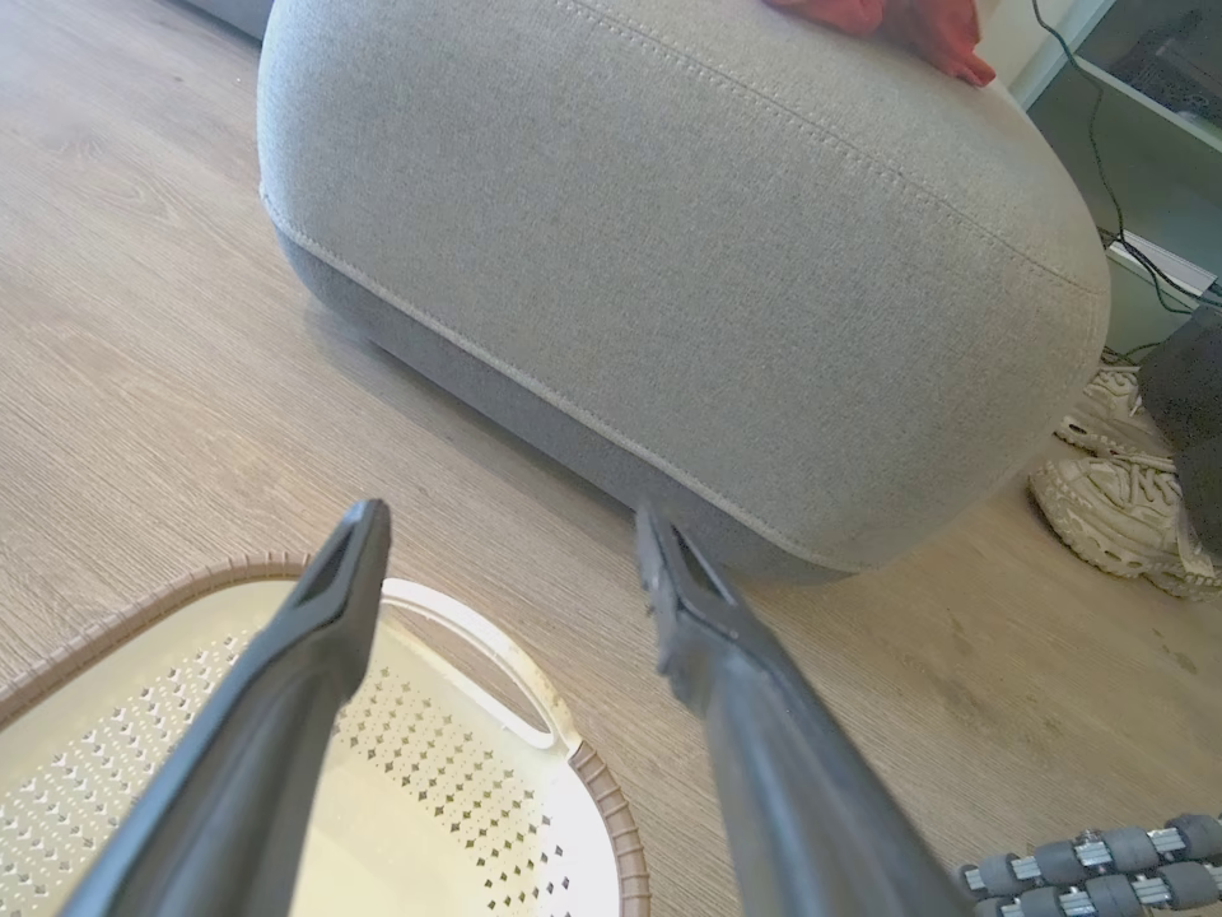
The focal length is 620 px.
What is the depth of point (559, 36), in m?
0.336
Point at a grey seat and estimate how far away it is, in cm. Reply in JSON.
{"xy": [677, 256], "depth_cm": 35.5}
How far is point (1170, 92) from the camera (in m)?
1.068
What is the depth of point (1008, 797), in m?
0.492
